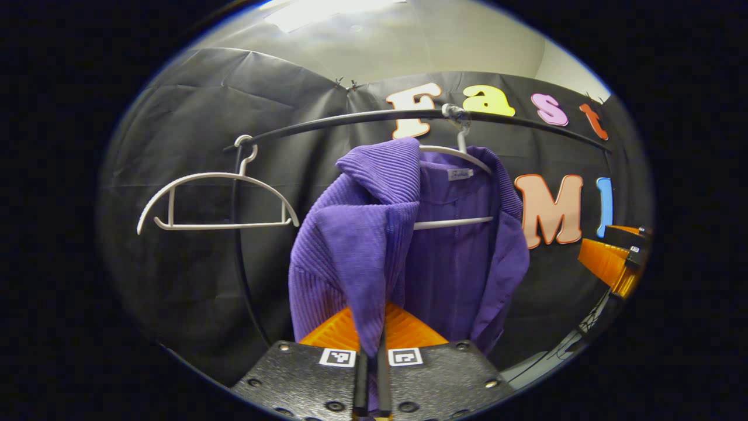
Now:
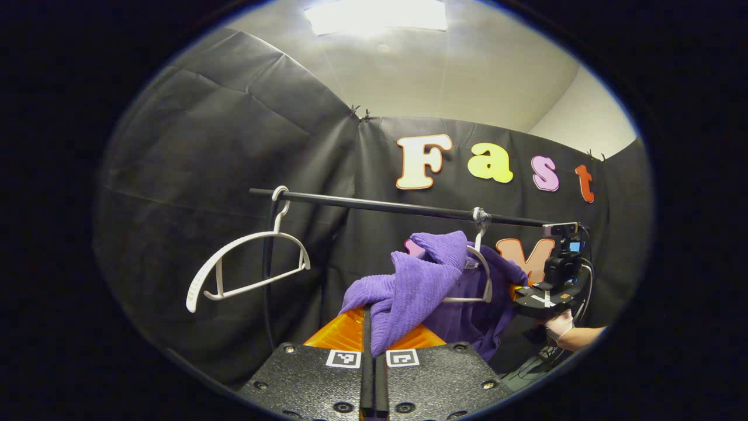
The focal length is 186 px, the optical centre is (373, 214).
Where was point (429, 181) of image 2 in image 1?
[425, 127]
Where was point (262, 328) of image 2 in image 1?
[269, 302]
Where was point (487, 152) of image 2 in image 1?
[481, 93]
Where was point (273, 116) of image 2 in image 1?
[251, 98]
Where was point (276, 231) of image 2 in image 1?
[240, 174]
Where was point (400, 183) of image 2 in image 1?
[397, 137]
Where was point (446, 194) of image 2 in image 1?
[446, 136]
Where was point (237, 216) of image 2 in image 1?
[229, 186]
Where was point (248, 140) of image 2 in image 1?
[231, 121]
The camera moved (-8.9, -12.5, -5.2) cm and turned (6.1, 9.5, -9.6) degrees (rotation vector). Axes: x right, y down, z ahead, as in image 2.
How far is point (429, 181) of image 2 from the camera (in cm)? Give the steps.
Same point in image 1: (425, 127)
Lens distortion: too large to triangulate
Depth by eye ≈ 78.8 cm
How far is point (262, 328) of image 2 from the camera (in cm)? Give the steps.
Same point in image 1: (269, 302)
Lens distortion: too large to triangulate
Depth by eye ≈ 41.9 cm
